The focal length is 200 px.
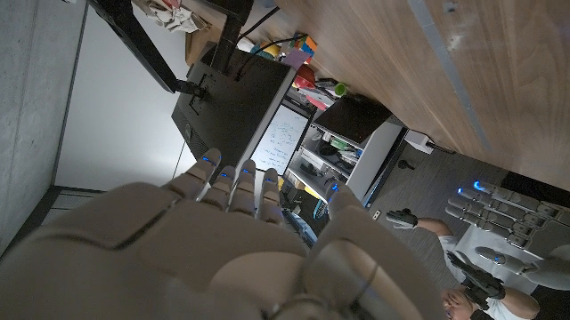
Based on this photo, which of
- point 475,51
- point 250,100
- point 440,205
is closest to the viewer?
point 475,51

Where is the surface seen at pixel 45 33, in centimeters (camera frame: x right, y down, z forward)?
(-118.6, -61.3, 99.6)

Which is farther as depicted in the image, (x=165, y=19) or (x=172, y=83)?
(x=165, y=19)

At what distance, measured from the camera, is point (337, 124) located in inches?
36.15

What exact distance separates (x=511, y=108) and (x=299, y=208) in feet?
8.499

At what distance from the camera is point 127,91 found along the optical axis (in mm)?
1687

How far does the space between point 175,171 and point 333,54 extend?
6.963 feet

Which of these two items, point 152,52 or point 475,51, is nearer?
point 475,51

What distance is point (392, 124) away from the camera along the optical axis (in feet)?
6.117

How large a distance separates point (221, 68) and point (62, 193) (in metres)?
2.192

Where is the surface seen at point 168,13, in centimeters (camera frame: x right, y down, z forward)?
(-69.4, -86.3, 121.8)

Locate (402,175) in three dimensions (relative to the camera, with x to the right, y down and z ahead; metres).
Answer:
(1.238, 0.102, 2.021)

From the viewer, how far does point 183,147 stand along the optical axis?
6.870ft

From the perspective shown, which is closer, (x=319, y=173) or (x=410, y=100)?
(x=410, y=100)

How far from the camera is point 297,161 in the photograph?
2.741 m

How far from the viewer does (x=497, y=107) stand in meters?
0.362

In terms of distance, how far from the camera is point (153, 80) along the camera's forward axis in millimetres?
1749

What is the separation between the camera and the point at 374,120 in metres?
0.824

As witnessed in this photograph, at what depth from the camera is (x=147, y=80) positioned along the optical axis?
172.5 centimetres

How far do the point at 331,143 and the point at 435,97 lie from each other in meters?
1.851

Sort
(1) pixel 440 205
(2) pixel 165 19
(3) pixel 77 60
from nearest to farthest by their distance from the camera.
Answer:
(2) pixel 165 19, (3) pixel 77 60, (1) pixel 440 205

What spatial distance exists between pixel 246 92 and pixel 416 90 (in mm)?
423

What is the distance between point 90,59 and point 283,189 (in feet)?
7.380
